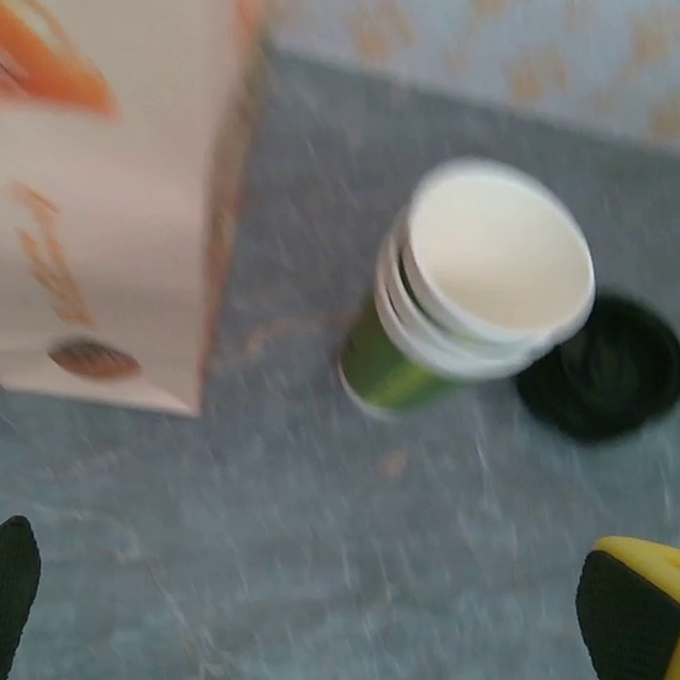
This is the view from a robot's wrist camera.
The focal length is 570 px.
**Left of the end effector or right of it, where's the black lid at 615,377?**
right

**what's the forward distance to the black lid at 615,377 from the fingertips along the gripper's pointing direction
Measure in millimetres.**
263 millimetres

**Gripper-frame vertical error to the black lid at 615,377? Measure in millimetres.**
107 millimetres down

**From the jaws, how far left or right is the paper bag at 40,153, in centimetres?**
7.3 centimetres to the left

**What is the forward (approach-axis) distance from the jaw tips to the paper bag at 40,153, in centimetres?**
9.5 centimetres

